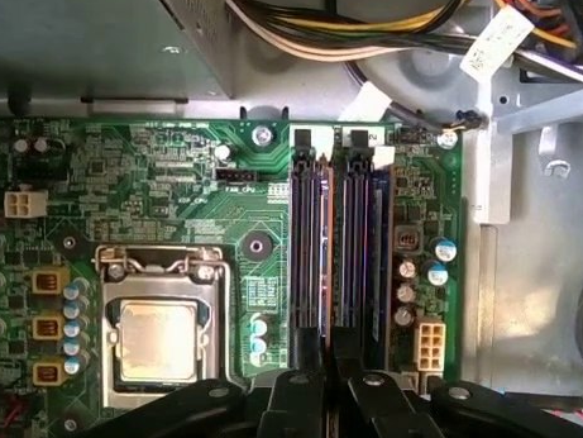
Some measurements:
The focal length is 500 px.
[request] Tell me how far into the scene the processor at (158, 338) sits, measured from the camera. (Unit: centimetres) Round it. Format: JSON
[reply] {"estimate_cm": 20}
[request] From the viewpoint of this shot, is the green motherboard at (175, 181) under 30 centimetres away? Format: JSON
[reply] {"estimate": true}
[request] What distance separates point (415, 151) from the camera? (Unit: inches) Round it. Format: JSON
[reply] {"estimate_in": 8}
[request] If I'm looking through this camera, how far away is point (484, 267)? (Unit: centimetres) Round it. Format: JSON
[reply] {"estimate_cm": 21}
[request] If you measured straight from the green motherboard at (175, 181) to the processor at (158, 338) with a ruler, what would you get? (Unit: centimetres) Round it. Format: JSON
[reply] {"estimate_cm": 6}
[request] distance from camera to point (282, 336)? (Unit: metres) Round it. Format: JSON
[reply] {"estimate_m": 0.20}
